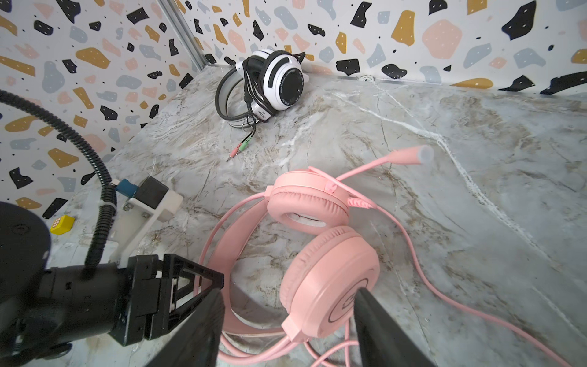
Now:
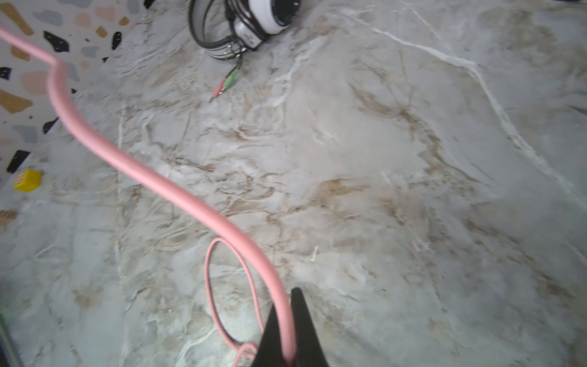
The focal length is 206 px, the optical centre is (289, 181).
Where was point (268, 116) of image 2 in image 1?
[275, 173]
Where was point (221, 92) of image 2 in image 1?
[237, 153]
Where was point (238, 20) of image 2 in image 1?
[254, 102]
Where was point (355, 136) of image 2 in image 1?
hidden
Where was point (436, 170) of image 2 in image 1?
[416, 221]
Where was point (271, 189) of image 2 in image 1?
[276, 236]
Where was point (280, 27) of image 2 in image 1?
[286, 106]
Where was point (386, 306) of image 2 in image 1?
hidden
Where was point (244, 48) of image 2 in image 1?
[257, 120]
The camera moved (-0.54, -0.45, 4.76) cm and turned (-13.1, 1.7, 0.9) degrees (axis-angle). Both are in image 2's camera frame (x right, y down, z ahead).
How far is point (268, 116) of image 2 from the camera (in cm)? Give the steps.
Match in image 1: (275, 173)
Lens distortion: small
With the camera's turn undone = (275, 173) rotated by (13.1, -1.7, -0.9) degrees = (268, 125)
Disparity in y = 125 − 116 = 9 px, too small to triangulate
Depth ≈ 30.8 cm
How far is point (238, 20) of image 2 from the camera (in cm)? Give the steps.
Match in image 1: (254, 102)
Lens distortion: small, but non-square pixels can throw off triangulation
Depth ≈ 31.1 cm
